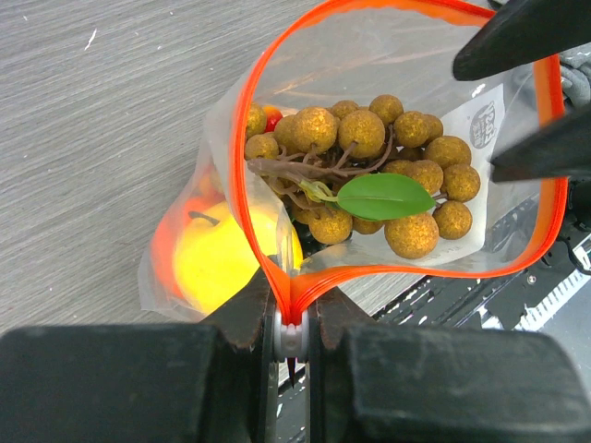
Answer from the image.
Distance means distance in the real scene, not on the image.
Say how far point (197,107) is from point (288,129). 18.0 centimeters.
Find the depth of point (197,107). 35.9 centimeters.
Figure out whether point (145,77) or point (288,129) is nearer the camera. Point (288,129).
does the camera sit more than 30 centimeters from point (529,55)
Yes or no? No.
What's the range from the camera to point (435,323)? 39.0 centimeters.
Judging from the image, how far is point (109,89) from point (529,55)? 34.0 centimeters.
